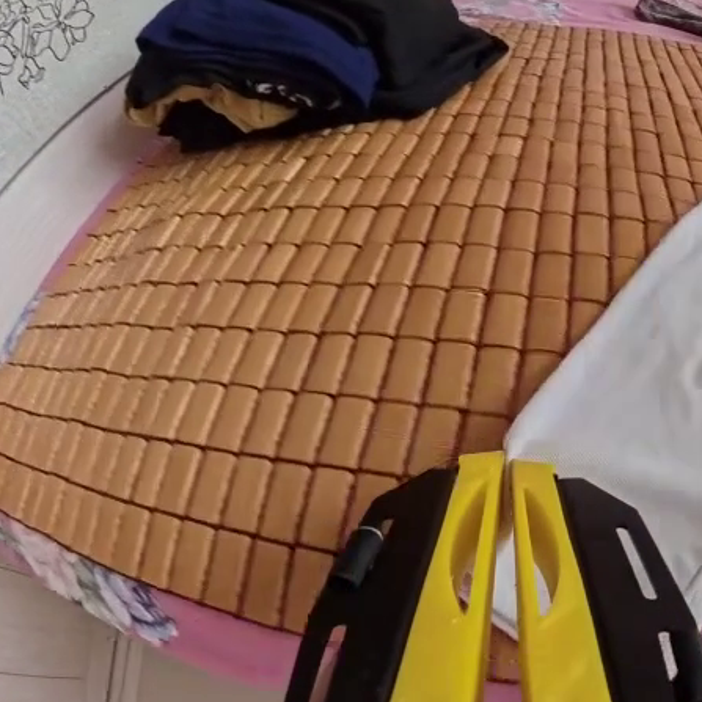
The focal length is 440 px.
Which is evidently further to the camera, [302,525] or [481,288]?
[481,288]

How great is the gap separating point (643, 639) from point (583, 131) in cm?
45.3

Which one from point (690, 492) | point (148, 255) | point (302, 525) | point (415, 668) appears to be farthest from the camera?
point (148, 255)

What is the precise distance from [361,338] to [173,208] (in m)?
0.305

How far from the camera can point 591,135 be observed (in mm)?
365

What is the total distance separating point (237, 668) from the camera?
21.8 centimetres

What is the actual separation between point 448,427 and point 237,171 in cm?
37.5

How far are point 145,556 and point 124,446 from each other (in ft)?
0.264

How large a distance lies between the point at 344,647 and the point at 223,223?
39.8 cm

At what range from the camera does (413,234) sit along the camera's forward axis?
12.86 inches

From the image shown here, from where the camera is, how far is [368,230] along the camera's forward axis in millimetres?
346

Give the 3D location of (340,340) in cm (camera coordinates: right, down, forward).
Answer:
(-0.7, -0.7, 28.5)

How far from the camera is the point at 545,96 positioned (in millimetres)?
430

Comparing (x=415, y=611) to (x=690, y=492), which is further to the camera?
(x=690, y=492)

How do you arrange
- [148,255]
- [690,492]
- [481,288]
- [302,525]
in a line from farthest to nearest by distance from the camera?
[148,255] → [481,288] → [302,525] → [690,492]

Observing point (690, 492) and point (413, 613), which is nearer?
point (413, 613)

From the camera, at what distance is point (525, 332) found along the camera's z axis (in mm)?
249

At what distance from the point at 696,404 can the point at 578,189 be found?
0.209m

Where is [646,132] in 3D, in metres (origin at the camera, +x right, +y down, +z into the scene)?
(0.265, -0.238, 0.353)

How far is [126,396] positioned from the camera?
32.0cm

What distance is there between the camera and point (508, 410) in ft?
0.725

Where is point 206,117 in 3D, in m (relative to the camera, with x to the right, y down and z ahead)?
(-0.183, -0.270, 0.492)

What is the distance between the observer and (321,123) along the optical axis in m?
0.466
